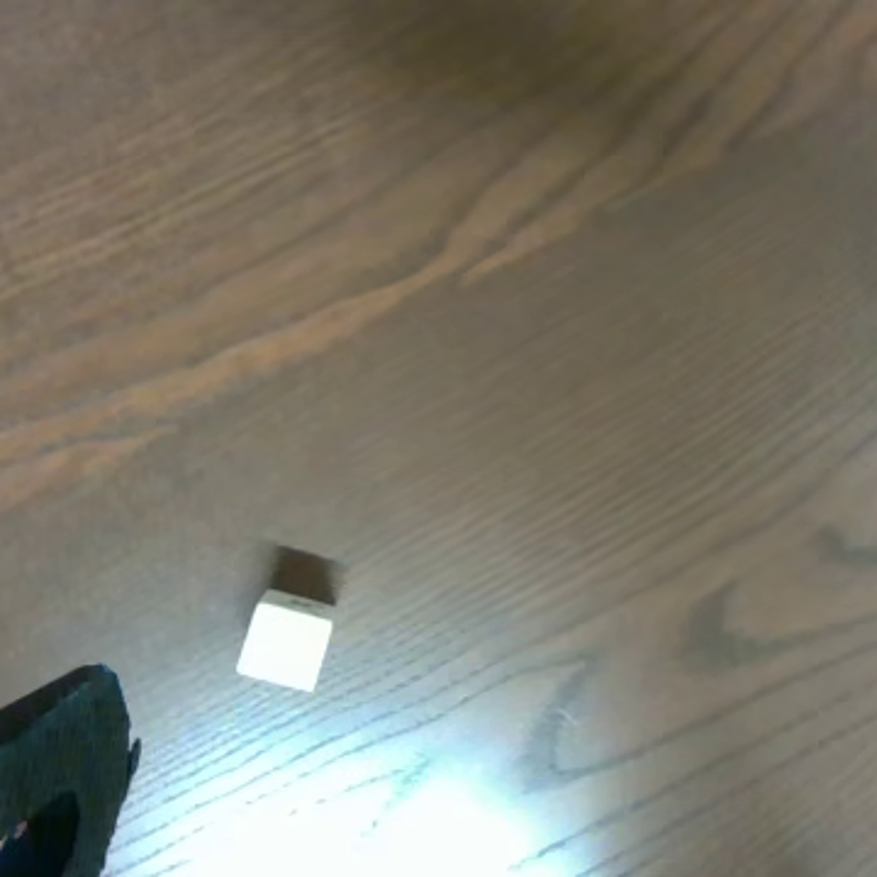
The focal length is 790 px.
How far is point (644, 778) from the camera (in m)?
0.367
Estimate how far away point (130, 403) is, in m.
0.335
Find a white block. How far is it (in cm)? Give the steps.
Pixel: (293, 629)
Edges: (275, 682), (299, 600)
Size in the image = √((299 - 275)² + (682 - 600)²) = 85 px
True size ≈ 3.3 cm
Depth = focal length · true size / size in the image = 790 · 3.3 / 85 = 30.7 cm
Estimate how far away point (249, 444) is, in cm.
34.2
